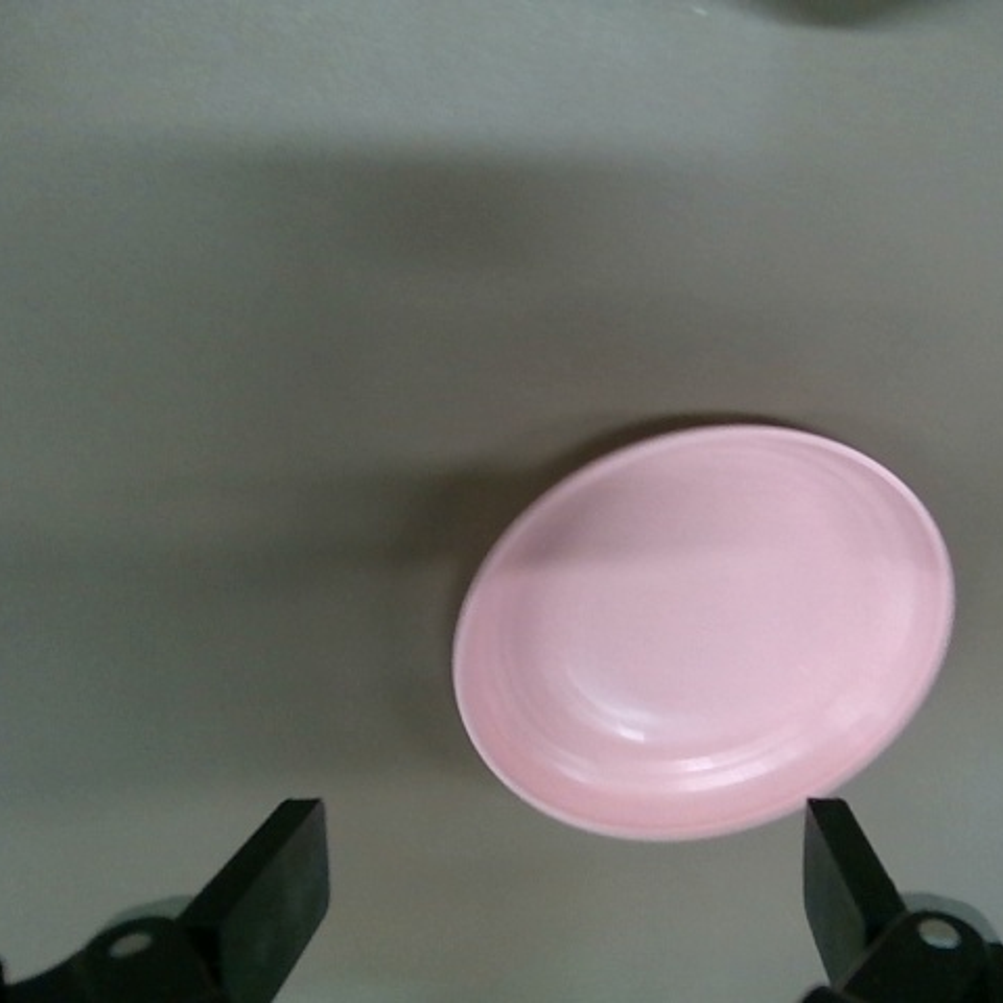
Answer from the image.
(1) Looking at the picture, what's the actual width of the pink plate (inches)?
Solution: 7.9 inches
